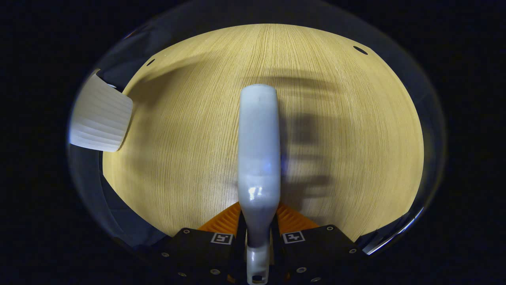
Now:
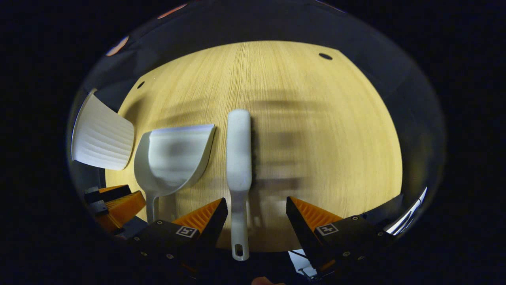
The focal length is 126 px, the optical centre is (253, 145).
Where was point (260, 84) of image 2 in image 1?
[290, 62]
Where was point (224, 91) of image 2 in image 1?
[244, 65]
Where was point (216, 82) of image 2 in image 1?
[235, 55]
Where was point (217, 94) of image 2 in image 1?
[235, 68]
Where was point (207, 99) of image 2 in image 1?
[222, 73]
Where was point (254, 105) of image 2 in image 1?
[282, 84]
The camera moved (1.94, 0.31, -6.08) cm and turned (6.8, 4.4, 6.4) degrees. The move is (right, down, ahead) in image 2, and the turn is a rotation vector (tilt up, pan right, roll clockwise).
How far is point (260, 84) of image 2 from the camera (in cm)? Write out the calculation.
Same point in image 1: (290, 62)
Lens distortion: too large to triangulate
Estimated depth ≈ 26.5 cm
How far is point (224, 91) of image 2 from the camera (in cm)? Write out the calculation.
Same point in image 1: (244, 65)
Lens distortion: too large to triangulate
Estimated depth ≈ 26.8 cm
